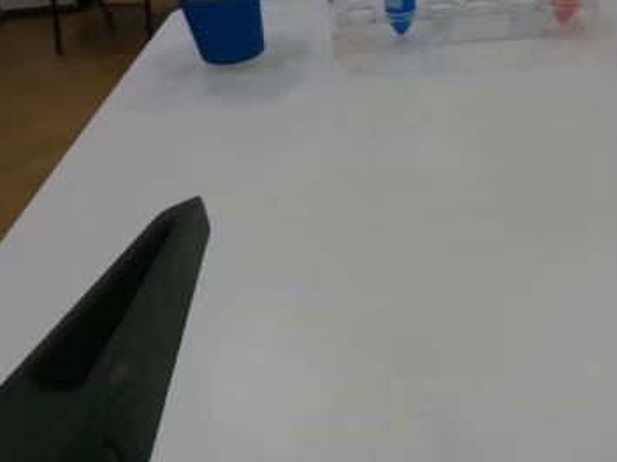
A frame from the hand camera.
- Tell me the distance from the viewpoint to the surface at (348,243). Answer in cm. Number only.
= 33.1
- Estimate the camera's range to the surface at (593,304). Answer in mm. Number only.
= 269
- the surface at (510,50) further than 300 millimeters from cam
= yep
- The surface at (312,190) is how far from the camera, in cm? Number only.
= 37.4
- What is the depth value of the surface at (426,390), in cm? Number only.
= 25.0
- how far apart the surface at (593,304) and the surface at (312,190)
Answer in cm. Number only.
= 18.6
